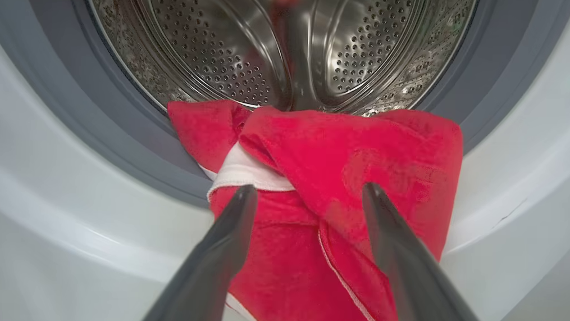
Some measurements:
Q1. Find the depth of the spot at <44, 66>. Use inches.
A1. 6.1

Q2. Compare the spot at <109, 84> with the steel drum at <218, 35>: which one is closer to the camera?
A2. spot at <109, 84>

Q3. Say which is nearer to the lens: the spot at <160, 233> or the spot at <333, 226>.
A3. spot at <333, 226>

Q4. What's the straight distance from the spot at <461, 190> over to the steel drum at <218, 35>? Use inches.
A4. 16.7

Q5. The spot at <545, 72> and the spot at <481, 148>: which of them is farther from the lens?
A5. spot at <481, 148>

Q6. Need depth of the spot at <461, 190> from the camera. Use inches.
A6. 8.6

